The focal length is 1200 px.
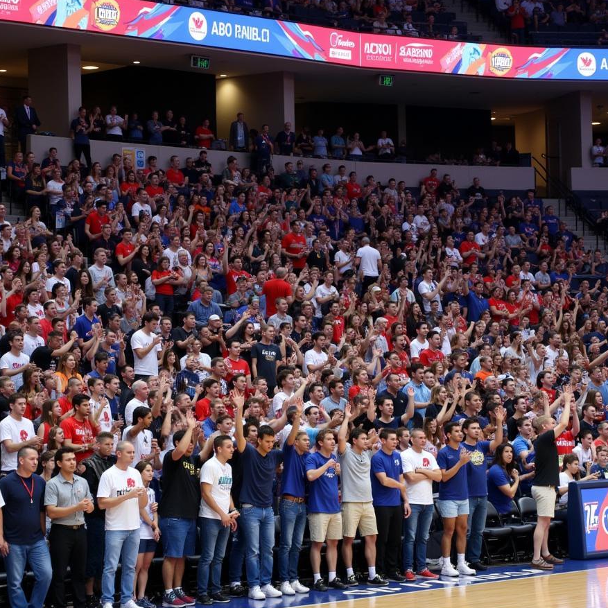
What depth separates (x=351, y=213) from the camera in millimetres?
23981

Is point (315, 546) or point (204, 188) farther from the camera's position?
point (204, 188)

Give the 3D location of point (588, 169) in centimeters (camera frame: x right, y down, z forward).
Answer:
(744, -352, 3131)

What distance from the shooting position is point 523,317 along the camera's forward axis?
21.4 metres

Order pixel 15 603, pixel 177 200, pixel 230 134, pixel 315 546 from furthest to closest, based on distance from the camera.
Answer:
1. pixel 230 134
2. pixel 177 200
3. pixel 315 546
4. pixel 15 603

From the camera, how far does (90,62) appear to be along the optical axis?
2685cm

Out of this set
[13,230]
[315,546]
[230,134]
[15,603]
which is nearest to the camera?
[15,603]

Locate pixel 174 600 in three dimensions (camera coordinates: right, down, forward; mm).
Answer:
(-1303, 2982, 12080)

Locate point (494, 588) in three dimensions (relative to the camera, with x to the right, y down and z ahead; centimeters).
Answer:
(207, 309, 1307)

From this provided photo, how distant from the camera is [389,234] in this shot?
2309cm

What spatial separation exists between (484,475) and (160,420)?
3.98 metres

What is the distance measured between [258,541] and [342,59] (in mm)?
17116

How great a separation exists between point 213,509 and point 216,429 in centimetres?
116

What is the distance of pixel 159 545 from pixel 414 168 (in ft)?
60.0

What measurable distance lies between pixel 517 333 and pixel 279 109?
36.1 feet

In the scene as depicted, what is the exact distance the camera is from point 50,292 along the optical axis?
52.8 ft

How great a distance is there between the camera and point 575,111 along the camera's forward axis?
31997 mm

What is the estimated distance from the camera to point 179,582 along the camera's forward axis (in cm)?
1220

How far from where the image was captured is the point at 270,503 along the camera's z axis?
498 inches

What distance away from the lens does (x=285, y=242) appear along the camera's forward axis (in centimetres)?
2113

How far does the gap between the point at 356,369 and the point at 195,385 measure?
8.08ft

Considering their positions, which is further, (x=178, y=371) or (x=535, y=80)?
(x=535, y=80)

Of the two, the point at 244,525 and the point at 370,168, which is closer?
the point at 244,525
